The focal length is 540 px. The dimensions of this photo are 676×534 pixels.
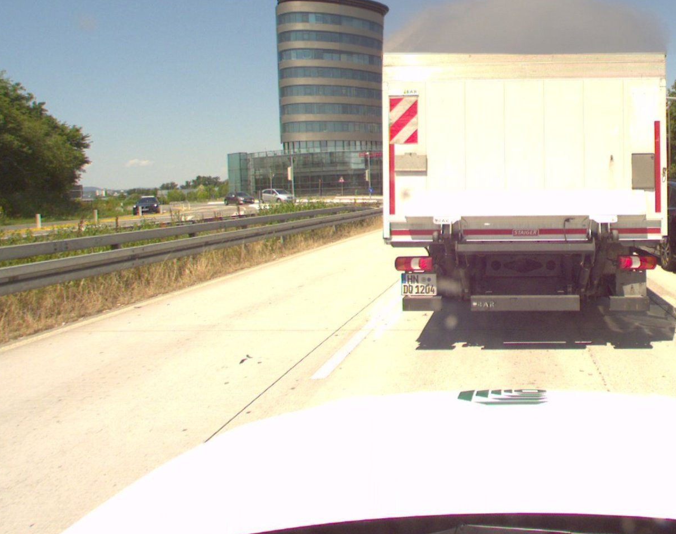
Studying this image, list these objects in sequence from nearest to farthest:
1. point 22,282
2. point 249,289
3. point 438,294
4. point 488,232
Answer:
point 488,232
point 438,294
point 22,282
point 249,289

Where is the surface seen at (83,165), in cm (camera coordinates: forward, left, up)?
(7007, 2675, 1177)

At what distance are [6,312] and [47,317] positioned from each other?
0.43 metres

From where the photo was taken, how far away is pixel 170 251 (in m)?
10.4

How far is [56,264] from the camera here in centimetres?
819

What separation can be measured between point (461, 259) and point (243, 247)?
733 centimetres

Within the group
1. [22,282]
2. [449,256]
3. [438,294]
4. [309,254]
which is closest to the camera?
[438,294]

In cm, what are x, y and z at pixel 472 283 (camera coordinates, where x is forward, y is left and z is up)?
(527, -134, -17)

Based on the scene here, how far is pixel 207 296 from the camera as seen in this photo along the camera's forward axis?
8.90 metres

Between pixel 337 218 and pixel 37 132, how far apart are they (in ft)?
98.7

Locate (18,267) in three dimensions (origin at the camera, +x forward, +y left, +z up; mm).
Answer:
(8467, 3837, 107)

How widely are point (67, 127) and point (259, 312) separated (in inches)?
2899

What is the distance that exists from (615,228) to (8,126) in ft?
139

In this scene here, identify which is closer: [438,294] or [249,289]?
[438,294]

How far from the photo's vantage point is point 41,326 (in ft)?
24.6

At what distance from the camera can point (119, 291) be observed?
928cm

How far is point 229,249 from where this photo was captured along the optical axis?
12.8 metres

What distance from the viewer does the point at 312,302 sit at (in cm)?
786

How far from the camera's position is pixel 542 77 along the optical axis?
437 centimetres

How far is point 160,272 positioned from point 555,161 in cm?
748

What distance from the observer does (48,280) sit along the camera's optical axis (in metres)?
8.08

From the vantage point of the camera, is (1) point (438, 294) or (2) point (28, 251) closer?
(1) point (438, 294)

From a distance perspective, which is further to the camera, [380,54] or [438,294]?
[438,294]
